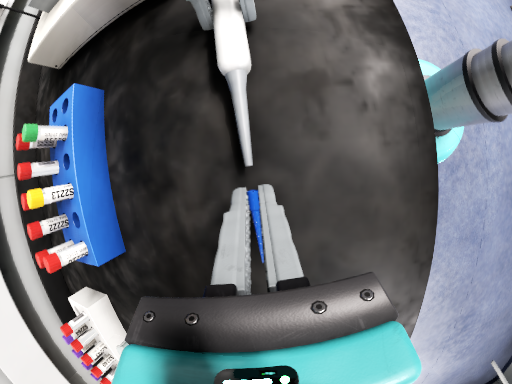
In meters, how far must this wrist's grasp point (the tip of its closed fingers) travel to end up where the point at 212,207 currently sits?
0.044

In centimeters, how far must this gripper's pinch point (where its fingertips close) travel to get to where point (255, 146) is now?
4.1

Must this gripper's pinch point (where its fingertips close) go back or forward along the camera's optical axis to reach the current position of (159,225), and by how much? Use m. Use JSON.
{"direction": "forward", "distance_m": 0.038}

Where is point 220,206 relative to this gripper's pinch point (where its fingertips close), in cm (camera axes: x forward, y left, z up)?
(1.8, 3.0, -1.0)

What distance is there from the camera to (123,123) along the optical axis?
0.649ft

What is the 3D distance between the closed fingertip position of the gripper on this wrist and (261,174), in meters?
0.019

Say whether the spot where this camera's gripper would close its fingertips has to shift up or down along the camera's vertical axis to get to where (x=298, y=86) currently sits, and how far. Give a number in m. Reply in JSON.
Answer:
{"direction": "up", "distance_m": 0.090}

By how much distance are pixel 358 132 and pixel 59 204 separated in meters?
0.340

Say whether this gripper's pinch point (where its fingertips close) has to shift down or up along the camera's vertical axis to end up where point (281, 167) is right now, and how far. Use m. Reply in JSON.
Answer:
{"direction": "up", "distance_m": 0.023}

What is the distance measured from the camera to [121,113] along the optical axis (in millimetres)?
197

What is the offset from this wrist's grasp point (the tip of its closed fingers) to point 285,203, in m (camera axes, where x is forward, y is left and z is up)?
(0.005, -0.027, -0.007)

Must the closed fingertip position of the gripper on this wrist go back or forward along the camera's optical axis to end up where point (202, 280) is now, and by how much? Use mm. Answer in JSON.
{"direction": "forward", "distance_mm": 37}

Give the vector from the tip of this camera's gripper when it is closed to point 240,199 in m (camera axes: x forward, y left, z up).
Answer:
(-0.023, 0.009, -0.002)

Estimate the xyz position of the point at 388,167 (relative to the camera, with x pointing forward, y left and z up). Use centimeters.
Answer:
(14.9, -11.0, 2.0)

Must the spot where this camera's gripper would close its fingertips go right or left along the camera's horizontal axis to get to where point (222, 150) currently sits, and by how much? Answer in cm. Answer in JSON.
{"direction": "left", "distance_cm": 2.7}

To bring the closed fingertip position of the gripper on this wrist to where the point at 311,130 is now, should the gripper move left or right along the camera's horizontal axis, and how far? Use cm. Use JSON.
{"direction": "right", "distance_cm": 4.6}

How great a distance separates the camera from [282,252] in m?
0.089

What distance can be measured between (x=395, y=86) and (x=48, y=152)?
52.4cm

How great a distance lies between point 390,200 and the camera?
15.3cm

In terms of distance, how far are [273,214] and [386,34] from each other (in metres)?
0.191
